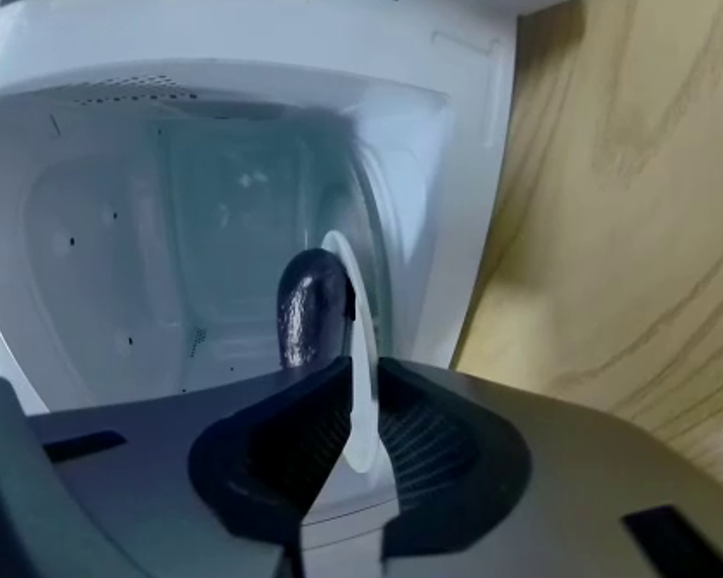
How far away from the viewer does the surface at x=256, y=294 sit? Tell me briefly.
The surface at x=256, y=294 has a depth from the camera of 36 centimeters.

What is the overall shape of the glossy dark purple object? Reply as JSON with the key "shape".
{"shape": "elongated with a rounded end"}

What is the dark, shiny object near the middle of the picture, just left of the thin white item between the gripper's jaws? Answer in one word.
eggplant

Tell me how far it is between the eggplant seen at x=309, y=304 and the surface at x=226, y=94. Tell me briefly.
The eggplant seen at x=309, y=304 and the surface at x=226, y=94 sit about 12 centimeters from each other.

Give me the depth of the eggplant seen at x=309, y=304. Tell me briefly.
The estimated depth of the eggplant seen at x=309, y=304 from the camera is 14 centimeters.

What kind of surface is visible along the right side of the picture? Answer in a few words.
light wood-grain surface

